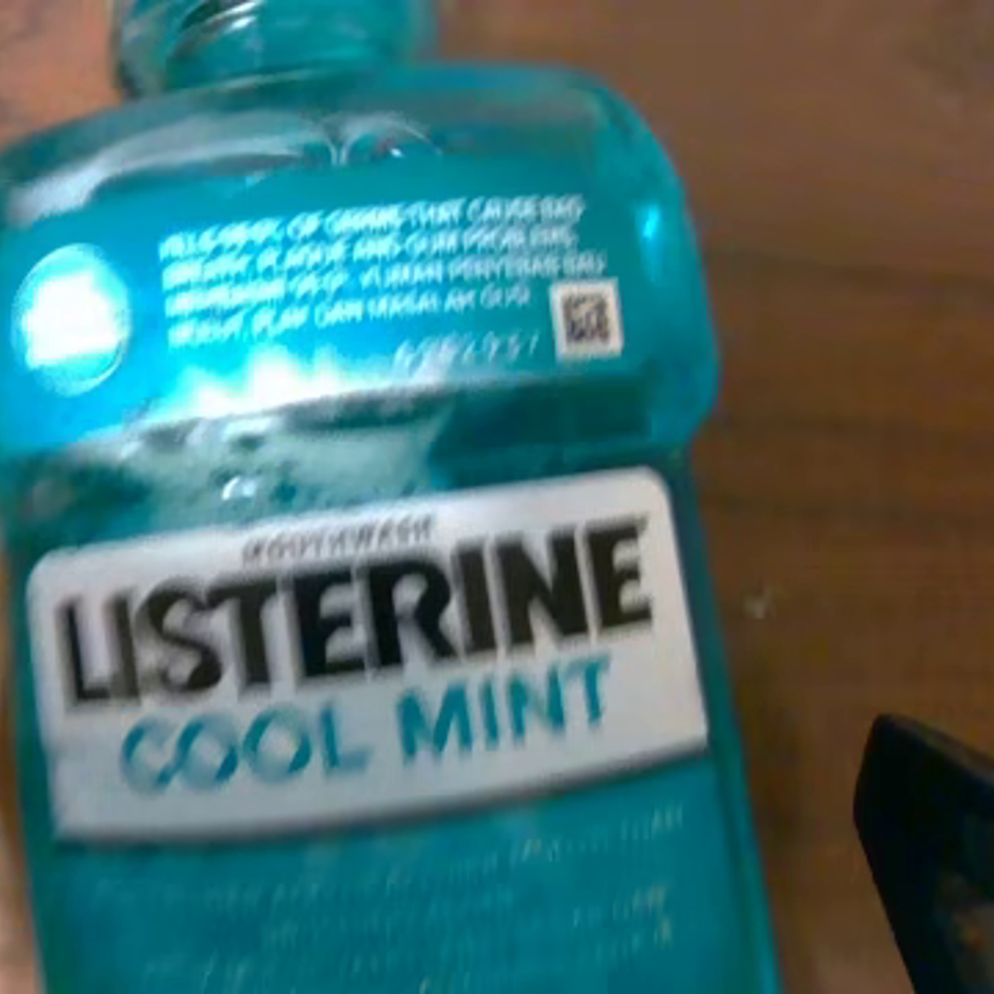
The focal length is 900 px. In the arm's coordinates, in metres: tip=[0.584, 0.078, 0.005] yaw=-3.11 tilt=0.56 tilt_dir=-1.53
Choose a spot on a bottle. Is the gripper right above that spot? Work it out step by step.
Bottle: at (352, 360)
Going straight down, the gripper lands at: (377, 806)
Gap right in the image ≈ -0.003 m
Gap up in the image ≈ 0.042 m
Image right, in the arm's axes = (cos(yaw), sin(yaw)) = (cos(-3.11), sin(-3.11)) = (-1.000, -0.032)
Image up, in the arm's axes = (-sin(yaw), cos(yaw)) = (0.032, -1.000)
Move = gap right * image right + gap up * image up = -0.003 * (-1.000, -0.032) + 0.042 * (0.032, -1.000) = (0.004, -0.042) m
Goal = tip + move = (0.584, 0.078) + (0.004, -0.042) = (0.588, 0.036) m
Length of the move = sqrt(0.004^2 + (-0.042)^2) = 0.042 m
Lined up (within 0.02 m)? 0.042 >= 0.02, so no
